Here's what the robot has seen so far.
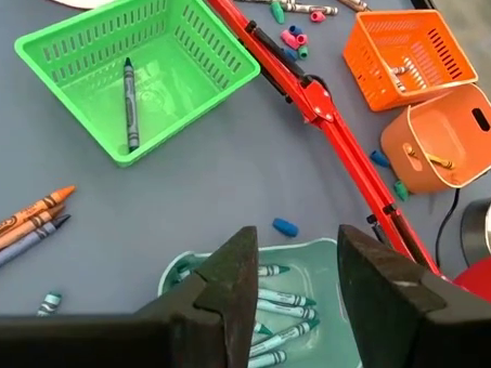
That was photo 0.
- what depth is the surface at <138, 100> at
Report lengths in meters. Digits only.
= 0.324
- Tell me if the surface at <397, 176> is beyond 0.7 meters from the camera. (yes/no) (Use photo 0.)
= no
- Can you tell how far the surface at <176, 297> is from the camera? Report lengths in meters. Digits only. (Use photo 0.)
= 0.064
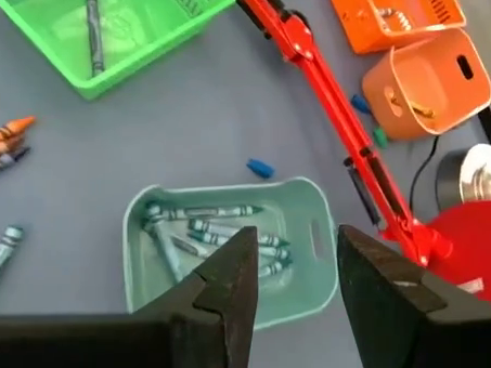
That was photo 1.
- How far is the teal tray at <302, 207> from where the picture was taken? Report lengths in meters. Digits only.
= 0.299
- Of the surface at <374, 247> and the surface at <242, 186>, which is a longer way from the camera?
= surface at <242, 186>
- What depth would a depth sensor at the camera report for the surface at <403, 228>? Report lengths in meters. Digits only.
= 0.299
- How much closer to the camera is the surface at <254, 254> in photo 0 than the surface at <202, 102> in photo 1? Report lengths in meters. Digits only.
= 0.238
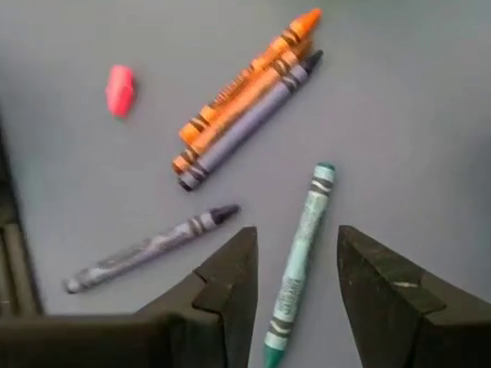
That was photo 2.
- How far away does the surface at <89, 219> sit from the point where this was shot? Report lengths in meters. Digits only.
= 0.188
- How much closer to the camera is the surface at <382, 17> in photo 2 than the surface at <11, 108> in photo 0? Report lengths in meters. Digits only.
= 0.124
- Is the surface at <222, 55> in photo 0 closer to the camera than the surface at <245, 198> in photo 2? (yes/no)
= no
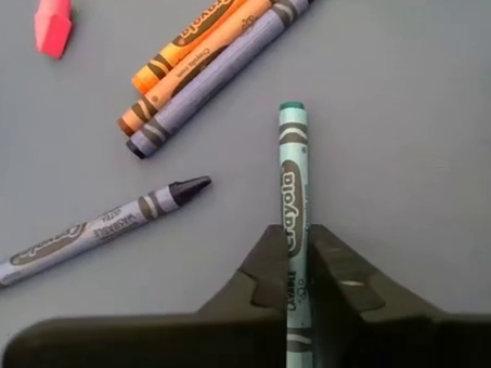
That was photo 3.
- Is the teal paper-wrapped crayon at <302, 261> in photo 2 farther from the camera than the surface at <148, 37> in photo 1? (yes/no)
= no
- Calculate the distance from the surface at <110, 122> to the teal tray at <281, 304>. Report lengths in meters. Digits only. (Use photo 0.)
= 0.215
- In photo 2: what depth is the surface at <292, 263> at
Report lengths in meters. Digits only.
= 0.149
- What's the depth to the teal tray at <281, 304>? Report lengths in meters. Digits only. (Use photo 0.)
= 0.306
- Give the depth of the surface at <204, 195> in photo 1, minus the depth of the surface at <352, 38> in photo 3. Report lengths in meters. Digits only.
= 0.177
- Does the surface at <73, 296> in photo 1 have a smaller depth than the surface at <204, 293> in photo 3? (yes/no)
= no
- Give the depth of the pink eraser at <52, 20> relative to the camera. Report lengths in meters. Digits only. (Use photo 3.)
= 0.118
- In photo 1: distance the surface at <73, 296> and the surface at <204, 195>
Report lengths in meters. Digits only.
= 0.116
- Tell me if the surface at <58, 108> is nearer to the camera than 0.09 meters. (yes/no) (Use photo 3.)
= no
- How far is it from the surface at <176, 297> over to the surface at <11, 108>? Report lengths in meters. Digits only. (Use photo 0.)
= 0.293
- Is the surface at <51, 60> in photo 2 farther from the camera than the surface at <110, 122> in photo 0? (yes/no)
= no
